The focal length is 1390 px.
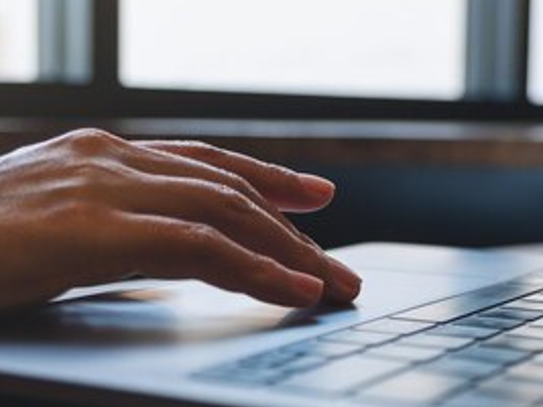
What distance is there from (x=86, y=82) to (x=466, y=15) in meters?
1.29

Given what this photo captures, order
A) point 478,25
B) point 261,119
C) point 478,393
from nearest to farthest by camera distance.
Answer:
point 478,393 < point 261,119 < point 478,25

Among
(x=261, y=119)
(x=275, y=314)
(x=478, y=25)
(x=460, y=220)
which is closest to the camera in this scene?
(x=275, y=314)

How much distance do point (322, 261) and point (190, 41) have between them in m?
2.06

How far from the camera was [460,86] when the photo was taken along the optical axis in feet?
11.3

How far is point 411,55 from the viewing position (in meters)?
3.31

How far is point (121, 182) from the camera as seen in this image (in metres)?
0.74

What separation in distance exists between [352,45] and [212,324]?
2533mm

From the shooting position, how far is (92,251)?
0.70m

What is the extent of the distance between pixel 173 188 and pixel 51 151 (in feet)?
0.26

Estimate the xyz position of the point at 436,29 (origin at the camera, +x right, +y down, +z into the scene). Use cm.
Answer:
(40, -42, 338)

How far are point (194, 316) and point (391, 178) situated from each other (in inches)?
48.7

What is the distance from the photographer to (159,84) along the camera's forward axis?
258 centimetres

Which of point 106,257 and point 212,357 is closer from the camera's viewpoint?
point 212,357

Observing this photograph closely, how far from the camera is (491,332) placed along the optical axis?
62cm

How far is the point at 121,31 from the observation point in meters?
2.49

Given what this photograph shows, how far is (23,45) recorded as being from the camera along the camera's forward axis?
2.46 m

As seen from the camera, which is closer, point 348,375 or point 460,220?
point 348,375

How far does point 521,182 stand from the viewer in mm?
1938

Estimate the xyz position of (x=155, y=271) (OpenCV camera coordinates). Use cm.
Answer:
(-6, 3, 71)

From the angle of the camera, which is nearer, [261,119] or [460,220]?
[460,220]

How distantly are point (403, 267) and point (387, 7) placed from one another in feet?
7.87

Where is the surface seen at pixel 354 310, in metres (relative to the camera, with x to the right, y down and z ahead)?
(0.04, 0.05, 0.70)
